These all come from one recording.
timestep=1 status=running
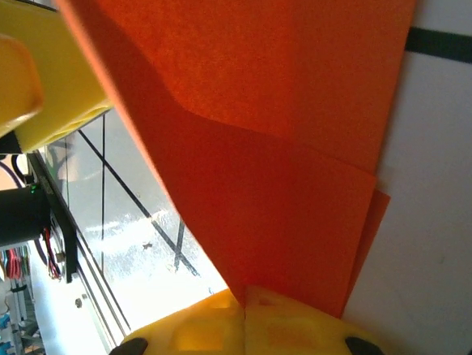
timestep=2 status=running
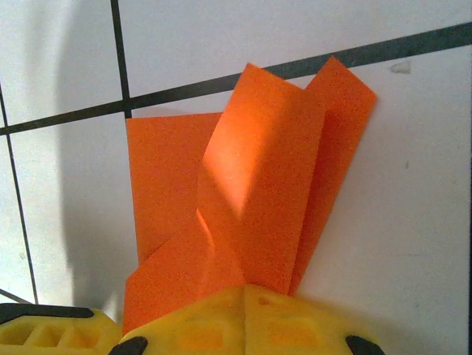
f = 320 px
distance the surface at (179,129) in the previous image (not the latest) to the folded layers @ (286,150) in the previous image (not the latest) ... 2.9 cm
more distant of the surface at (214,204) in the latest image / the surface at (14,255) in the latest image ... the surface at (14,255) in the latest image
